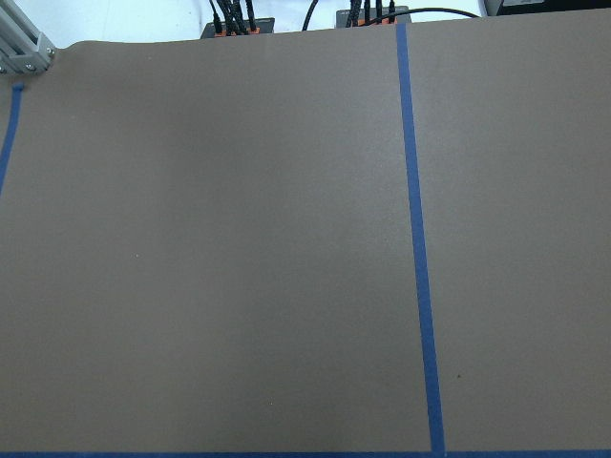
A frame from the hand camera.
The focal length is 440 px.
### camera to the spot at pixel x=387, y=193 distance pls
15.5 in

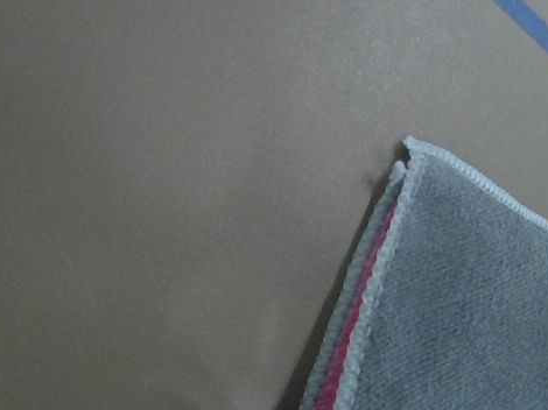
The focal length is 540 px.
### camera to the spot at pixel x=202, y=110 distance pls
6.1 in

